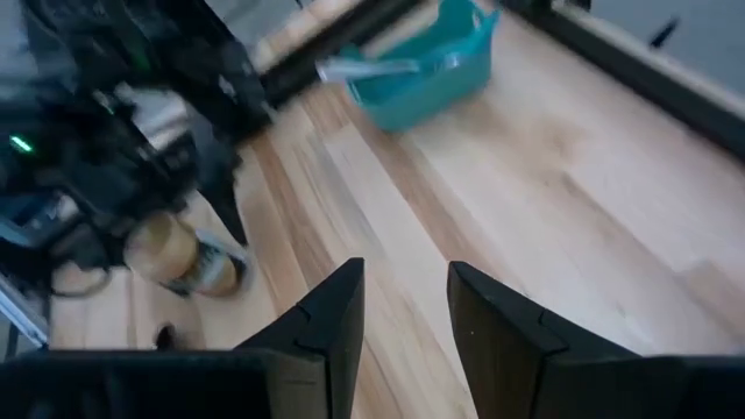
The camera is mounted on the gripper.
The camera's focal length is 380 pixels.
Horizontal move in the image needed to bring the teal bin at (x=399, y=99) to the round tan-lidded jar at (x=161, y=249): left.
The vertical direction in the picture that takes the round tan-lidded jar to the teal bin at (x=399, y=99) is up.
